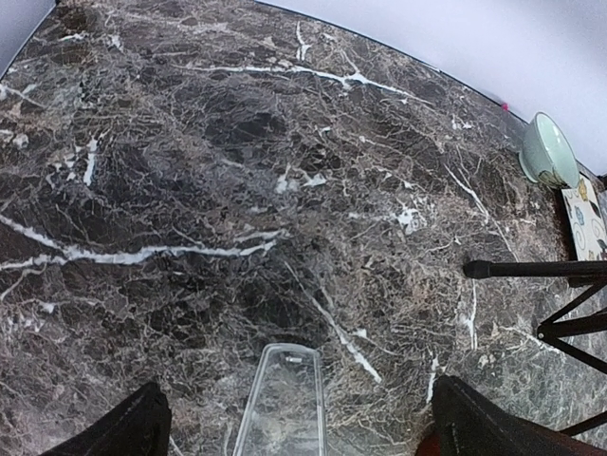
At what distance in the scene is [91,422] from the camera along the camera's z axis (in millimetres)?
152

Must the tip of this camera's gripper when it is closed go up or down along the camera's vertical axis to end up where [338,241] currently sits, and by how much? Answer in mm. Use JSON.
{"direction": "up", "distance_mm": 45}

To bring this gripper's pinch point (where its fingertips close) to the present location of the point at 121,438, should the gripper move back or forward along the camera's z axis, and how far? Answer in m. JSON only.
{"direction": "back", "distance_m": 0.030}

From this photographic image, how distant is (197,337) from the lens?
0.637 feet

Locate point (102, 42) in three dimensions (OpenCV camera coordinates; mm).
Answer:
(-184, -178, 238)

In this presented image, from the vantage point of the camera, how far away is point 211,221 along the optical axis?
8.74 inches

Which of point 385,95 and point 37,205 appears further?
point 385,95

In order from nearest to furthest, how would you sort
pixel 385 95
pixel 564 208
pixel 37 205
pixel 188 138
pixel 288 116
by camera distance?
pixel 37 205 < pixel 188 138 < pixel 288 116 < pixel 385 95 < pixel 564 208

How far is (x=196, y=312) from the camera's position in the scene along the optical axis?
0.199 meters

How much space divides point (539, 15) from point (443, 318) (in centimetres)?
41.6

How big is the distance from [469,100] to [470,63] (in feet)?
0.214

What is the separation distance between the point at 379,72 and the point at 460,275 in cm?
24.0

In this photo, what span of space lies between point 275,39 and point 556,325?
437 mm

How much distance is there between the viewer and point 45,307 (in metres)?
0.165

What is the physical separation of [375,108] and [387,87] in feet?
0.149

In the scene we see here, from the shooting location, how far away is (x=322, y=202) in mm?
256

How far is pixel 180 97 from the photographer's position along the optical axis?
245mm

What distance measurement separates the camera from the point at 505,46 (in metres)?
0.347

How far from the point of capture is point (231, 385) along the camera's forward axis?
0.627 ft

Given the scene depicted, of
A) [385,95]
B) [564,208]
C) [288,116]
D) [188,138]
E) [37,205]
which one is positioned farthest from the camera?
[564,208]

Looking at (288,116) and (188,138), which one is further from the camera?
(288,116)

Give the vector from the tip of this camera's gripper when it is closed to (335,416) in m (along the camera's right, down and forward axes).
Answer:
(0.026, 0.079, 0.112)

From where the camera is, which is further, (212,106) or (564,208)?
(564,208)

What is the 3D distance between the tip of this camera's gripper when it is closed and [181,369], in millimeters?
123

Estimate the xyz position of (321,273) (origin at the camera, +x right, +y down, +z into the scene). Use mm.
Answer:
(19, 32, 237)

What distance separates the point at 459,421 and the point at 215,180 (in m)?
0.210

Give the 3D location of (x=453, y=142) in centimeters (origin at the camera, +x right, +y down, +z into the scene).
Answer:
(18.6, -10.3, 34.4)
